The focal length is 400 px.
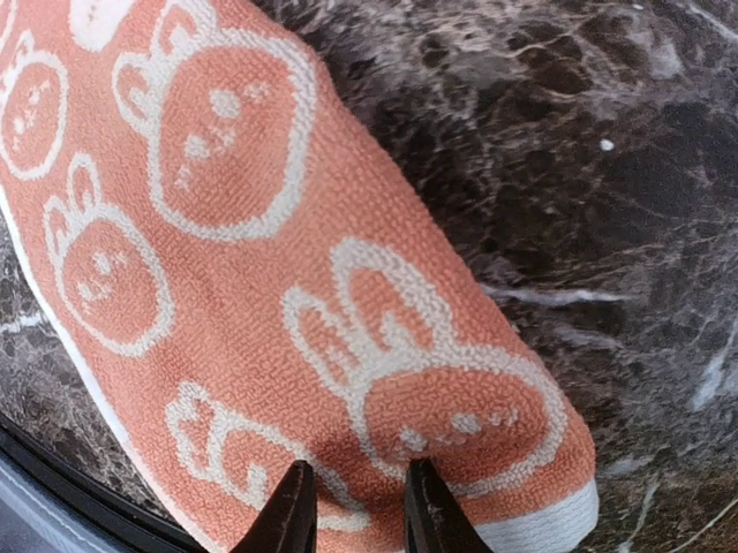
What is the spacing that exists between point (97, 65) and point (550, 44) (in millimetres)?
124

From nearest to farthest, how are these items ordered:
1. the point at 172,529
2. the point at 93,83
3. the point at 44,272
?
the point at 93,83
the point at 44,272
the point at 172,529

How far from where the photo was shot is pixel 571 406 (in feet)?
0.26

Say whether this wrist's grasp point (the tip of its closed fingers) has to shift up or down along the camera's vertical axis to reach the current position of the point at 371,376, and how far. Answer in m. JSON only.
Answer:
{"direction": "up", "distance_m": 0.030}

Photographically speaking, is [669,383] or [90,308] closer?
[669,383]

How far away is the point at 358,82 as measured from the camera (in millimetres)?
80

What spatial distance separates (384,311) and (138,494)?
5.65 inches

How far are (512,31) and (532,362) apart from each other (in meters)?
0.07

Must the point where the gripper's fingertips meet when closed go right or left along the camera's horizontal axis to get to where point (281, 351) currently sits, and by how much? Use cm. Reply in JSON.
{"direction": "left", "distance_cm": 1.8}

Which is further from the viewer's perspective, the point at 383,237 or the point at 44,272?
the point at 44,272

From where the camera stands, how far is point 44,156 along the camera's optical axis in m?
0.10

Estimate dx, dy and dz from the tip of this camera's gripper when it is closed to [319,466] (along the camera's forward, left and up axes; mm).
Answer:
(0, 10, 3)

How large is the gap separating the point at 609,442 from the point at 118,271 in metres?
0.14

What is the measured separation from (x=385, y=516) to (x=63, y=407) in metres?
0.15

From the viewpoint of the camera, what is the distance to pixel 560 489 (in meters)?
0.08

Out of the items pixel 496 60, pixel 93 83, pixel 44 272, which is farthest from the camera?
pixel 44 272

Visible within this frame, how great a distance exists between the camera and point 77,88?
95 millimetres

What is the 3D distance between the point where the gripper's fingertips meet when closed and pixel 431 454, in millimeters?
22

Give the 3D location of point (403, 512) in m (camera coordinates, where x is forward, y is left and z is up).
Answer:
(0.091, -0.012, -0.061)

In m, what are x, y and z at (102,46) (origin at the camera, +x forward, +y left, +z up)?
(0.088, 0.078, 0.070)

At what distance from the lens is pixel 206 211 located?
0.288ft

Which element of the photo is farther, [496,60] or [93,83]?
[93,83]

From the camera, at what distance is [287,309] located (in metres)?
0.09

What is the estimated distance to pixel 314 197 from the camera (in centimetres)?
8.0

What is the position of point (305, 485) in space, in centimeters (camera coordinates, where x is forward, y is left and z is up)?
(8.2, 1.2, -4.8)

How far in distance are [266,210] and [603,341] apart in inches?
3.18

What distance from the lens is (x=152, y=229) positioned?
94 mm
